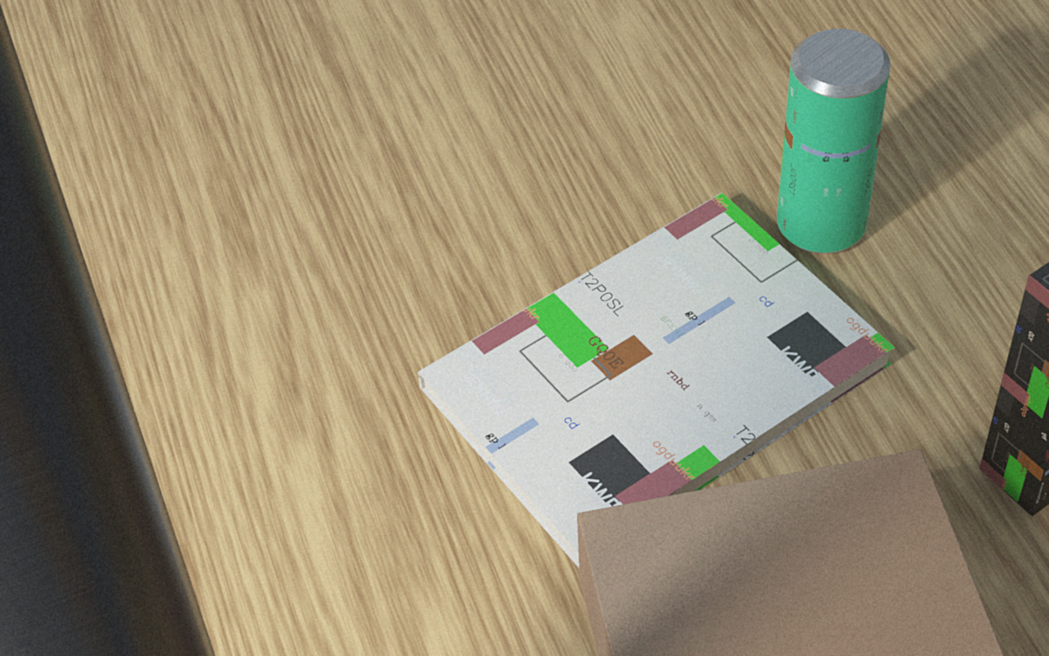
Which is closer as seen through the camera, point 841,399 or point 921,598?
point 921,598

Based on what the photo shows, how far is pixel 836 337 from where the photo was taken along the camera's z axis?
1.035 metres

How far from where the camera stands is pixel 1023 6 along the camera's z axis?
1.220 meters

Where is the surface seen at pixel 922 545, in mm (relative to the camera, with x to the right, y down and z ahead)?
(190, 104, 894)

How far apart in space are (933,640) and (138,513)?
446 mm

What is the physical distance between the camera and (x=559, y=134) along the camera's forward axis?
116.5cm

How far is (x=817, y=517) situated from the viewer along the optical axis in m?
0.907

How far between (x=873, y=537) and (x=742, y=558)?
6.4cm

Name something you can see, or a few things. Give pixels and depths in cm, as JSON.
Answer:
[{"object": "book", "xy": [654, 370], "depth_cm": 102.7}]

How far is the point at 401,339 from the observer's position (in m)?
1.069

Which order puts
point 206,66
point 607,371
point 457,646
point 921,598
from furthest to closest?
point 206,66, point 607,371, point 457,646, point 921,598

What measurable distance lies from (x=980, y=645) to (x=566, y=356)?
0.287 meters

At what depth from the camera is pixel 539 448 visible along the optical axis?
39.27 inches

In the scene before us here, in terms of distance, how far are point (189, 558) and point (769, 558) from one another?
1.003ft

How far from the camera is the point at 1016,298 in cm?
106.7

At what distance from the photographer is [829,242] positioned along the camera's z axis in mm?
1081

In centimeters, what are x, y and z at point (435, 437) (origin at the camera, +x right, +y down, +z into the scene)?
(-4.9, 6.0, 102.4)
